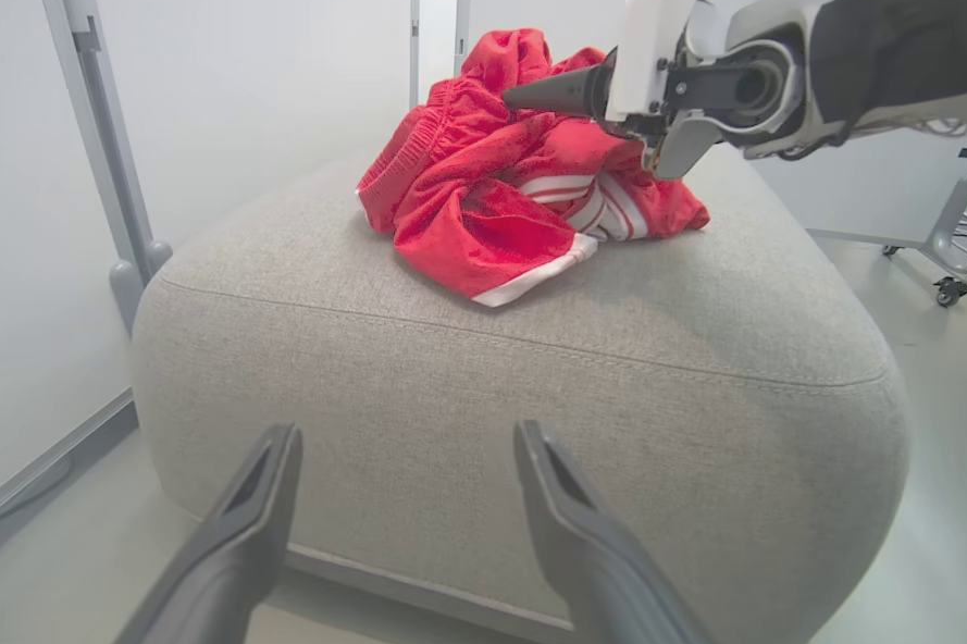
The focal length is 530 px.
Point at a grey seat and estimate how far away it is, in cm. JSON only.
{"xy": [694, 353], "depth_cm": 30.6}
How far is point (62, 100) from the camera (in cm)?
56.1
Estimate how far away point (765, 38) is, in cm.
24.1
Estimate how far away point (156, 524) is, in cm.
64.0
